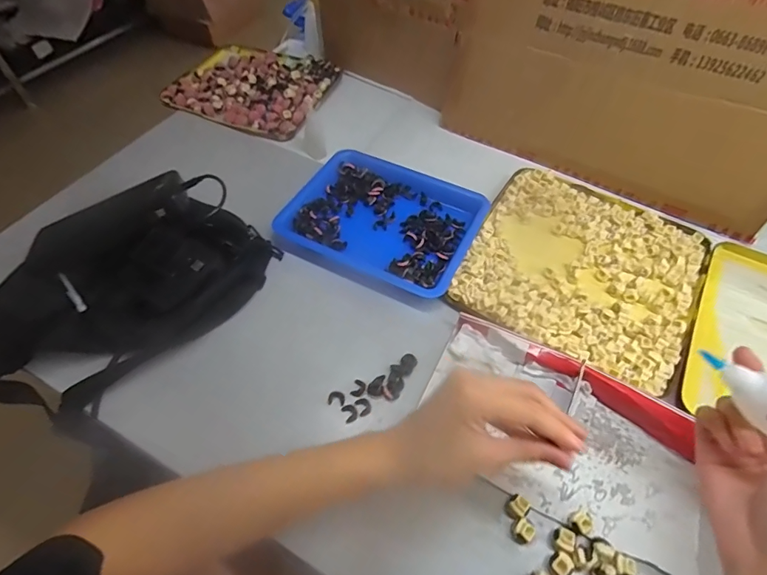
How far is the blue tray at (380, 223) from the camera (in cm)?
52.1
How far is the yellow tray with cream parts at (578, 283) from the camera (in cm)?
47.8
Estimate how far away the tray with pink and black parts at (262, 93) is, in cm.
69.8
